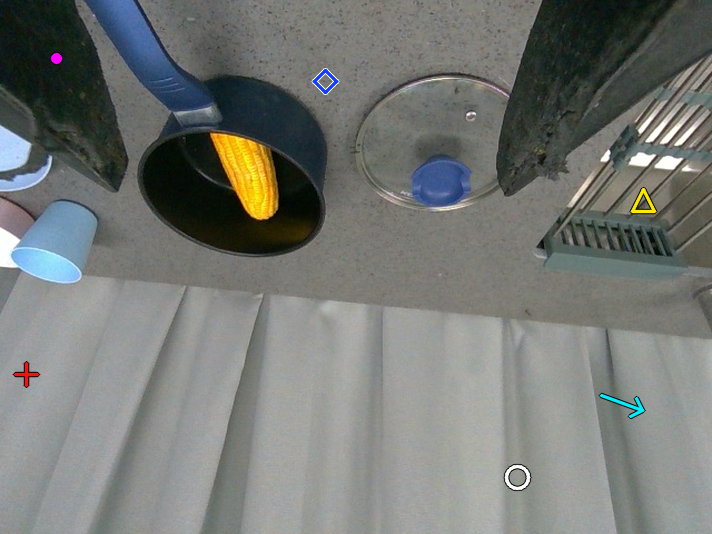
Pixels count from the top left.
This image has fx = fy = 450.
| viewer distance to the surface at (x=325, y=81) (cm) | 39.7 |
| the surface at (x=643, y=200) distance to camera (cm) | 60.4 |
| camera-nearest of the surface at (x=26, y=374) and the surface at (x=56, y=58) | surface at (x=56, y=58) |
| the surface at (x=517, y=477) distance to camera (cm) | 62.6 |
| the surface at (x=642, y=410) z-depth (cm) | 69.3 |
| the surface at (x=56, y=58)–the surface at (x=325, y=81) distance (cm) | 34.3 |
